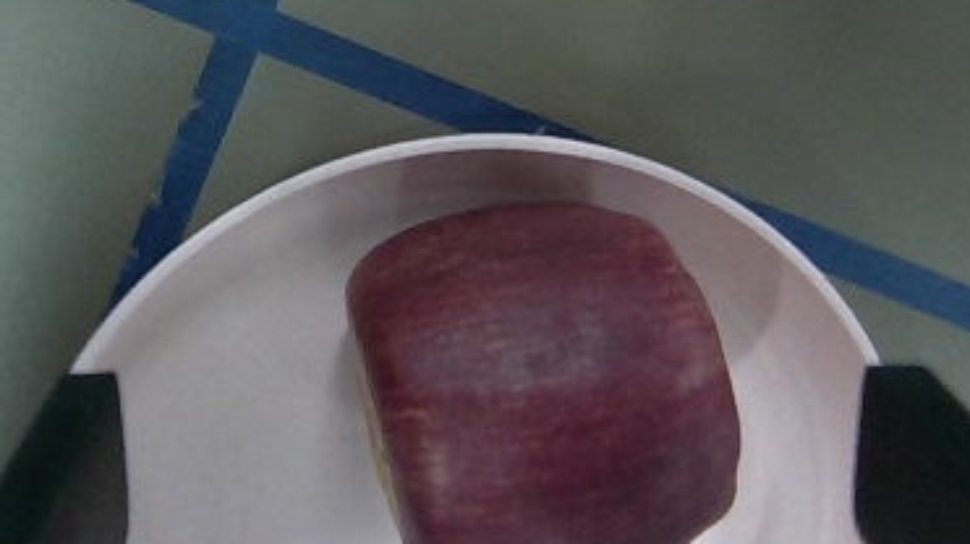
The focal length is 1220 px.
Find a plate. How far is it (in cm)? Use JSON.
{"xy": [218, 534], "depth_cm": 27.9}
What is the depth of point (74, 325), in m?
0.27
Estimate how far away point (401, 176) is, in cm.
25.2
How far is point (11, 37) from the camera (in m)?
0.26
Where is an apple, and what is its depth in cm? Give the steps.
Pixel: (545, 398)
Endpoints: (379, 436), (724, 362)
Span in pixels = √((724 − 379)² + (436 − 362)²) = 353 px
Actual span ≈ 6.2 cm
Depth = focal length × actual span / span in pixels = 1220 × 6.2 / 353 = 21.4 cm
